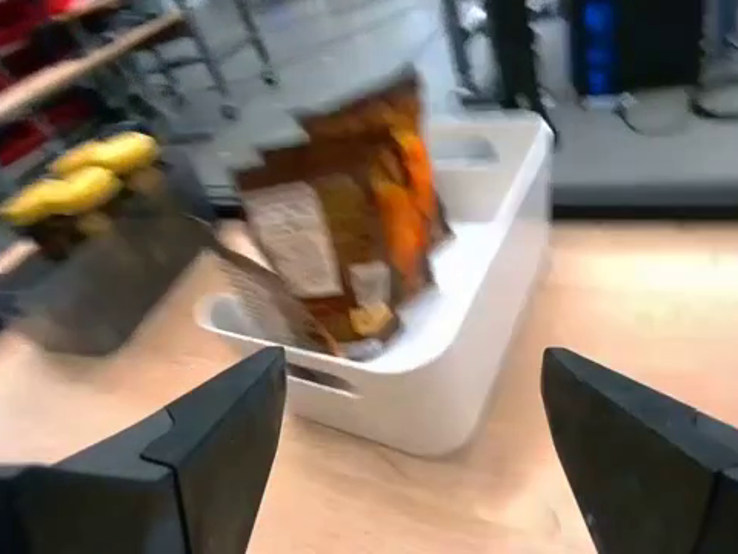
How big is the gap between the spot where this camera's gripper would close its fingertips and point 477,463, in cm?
15.4

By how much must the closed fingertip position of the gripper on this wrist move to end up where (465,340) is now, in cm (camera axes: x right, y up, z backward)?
(2.9, -0.7, -9.5)

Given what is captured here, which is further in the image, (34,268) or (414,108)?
(34,268)

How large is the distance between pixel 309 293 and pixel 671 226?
0.749ft

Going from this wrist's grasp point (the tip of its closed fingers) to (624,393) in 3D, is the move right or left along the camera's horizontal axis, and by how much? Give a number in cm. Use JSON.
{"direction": "right", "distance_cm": 3.1}

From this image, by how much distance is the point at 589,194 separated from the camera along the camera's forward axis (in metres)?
0.330

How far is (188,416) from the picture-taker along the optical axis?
71mm

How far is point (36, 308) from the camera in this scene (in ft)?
1.192

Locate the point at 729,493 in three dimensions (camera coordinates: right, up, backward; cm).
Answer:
(4.2, -2.5, -5.8)

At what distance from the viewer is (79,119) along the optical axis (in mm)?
4235

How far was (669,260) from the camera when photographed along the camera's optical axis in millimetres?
294

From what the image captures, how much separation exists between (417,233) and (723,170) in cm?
173.7

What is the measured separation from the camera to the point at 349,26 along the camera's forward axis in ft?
13.764

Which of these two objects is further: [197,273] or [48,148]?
[48,148]

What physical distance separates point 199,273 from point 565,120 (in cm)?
207.1

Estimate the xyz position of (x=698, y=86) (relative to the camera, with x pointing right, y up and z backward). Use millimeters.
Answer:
(1322, 761, -1988)

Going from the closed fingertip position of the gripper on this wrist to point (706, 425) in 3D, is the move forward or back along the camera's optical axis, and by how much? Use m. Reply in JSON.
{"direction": "back", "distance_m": 0.040}

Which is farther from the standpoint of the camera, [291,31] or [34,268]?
[291,31]

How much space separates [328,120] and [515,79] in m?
1.829

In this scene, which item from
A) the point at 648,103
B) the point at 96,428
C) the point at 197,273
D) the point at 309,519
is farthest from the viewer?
the point at 648,103

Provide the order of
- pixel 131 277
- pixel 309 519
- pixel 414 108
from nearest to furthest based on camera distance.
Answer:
pixel 309 519, pixel 414 108, pixel 131 277

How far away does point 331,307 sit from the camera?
0.287 metres

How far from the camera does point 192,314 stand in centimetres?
41.1

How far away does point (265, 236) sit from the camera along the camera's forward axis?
0.284 metres

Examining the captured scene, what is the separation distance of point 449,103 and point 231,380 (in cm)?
275.4

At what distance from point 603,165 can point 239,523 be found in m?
2.002

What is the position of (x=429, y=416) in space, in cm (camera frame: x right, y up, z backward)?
(2.6, -6.0, -21.6)
